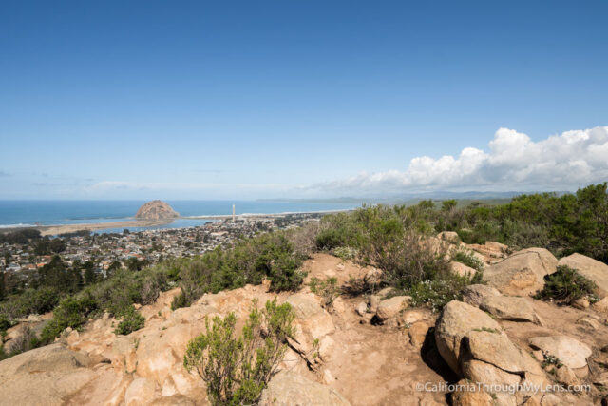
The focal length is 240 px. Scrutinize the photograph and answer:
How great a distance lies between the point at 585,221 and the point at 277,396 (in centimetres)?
1203

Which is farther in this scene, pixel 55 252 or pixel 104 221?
pixel 104 221

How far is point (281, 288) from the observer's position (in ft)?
29.4

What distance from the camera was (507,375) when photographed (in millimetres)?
3516

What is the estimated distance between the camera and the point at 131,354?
5.30 meters

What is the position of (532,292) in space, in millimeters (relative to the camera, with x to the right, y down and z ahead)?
(6177, 2414, 6594)

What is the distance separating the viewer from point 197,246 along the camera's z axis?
3147 cm

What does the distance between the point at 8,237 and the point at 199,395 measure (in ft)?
200

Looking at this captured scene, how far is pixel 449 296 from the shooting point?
582cm

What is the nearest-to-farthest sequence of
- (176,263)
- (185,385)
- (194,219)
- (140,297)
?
(185,385), (140,297), (176,263), (194,219)

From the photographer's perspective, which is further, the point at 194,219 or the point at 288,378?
the point at 194,219

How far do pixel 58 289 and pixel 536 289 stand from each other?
26.3 metres

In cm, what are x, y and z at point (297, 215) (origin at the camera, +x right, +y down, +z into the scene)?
(-174, 348, 6862)

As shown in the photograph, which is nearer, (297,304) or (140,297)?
(297,304)

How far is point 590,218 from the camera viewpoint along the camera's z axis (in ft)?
29.7

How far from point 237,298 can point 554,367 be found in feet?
25.8

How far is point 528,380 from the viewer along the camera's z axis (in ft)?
11.3

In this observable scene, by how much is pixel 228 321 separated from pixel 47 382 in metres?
4.27

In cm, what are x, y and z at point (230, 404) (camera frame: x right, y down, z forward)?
(-103, 282, 341)

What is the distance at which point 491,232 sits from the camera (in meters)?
14.0

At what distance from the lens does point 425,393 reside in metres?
3.98

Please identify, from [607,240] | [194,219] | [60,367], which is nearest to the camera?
[60,367]

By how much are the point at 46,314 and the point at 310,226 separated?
15368 mm
